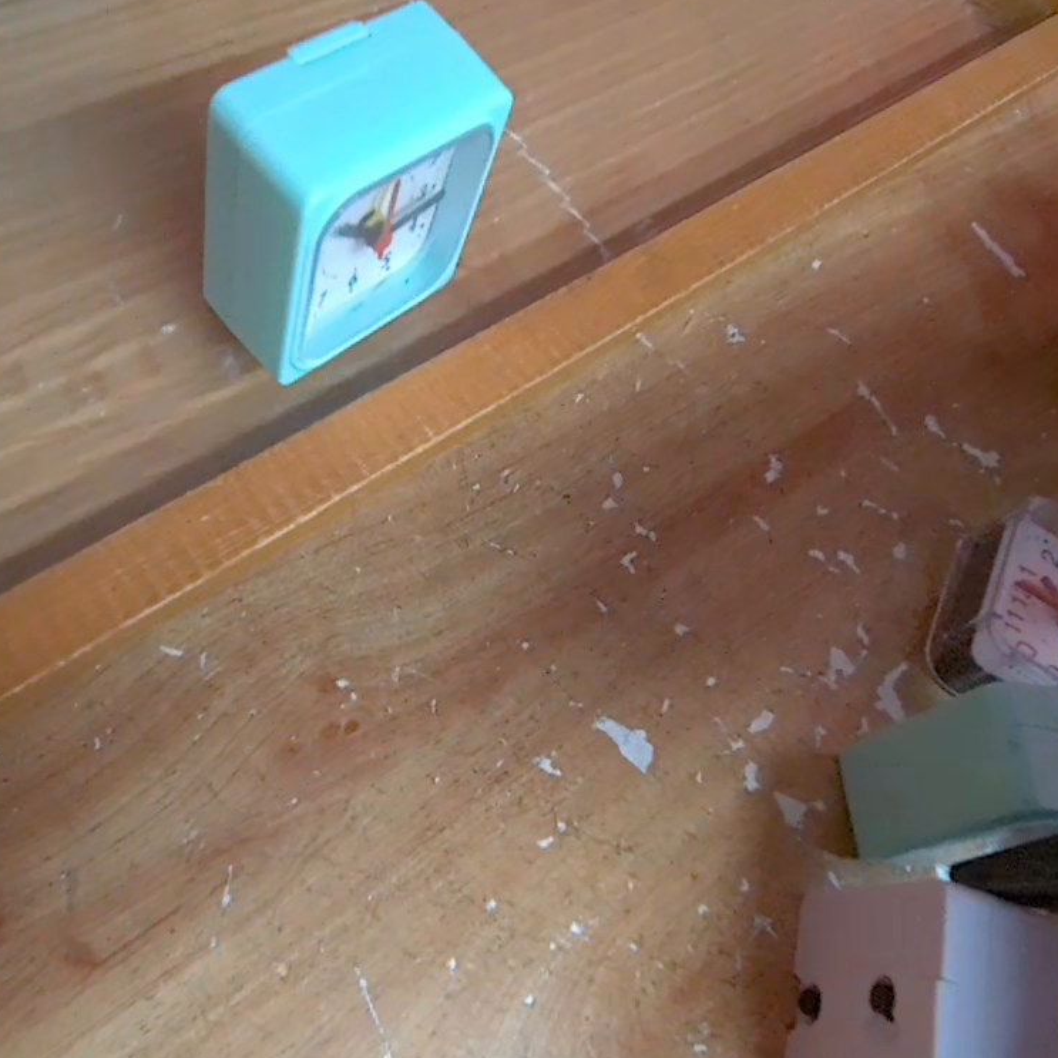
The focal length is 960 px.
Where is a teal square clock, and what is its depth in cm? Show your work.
Location: (351, 141)
Edges: (205, 269), (497, 79)
Size in the image = sqrt((497 - 205)**2 + (269 - 79)**2) = 348 px
Physical size ~ 7.3 cm
Distance from the camera = focal length * physical size / size in the image = 960 * 7.3 / 348 = 20.1 cm
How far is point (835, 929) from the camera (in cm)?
23.7
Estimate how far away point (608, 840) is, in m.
0.248
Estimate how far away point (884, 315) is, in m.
0.338
